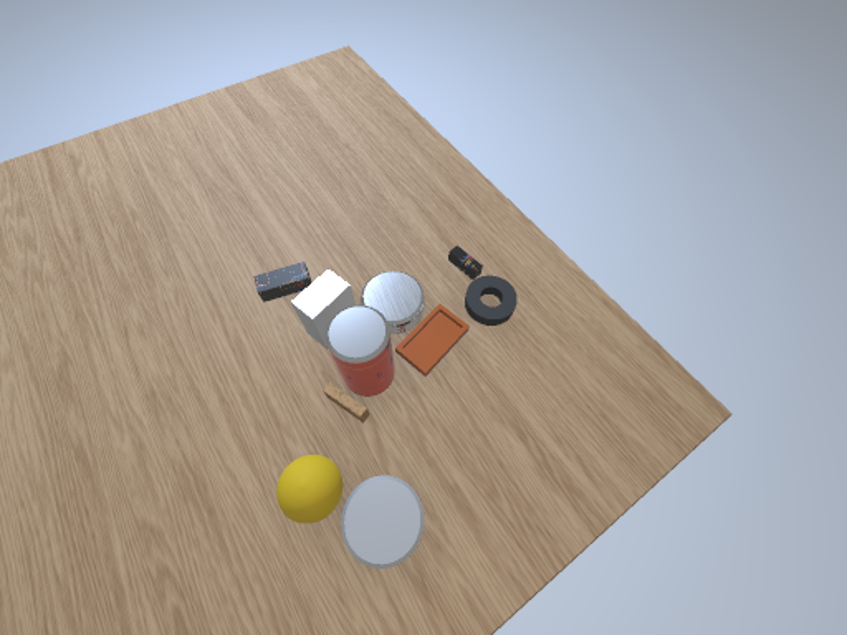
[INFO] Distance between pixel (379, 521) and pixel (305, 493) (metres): 0.08
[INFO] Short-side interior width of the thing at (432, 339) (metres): 0.04
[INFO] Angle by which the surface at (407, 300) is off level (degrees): 0
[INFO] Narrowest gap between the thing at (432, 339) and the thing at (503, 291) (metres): 0.02
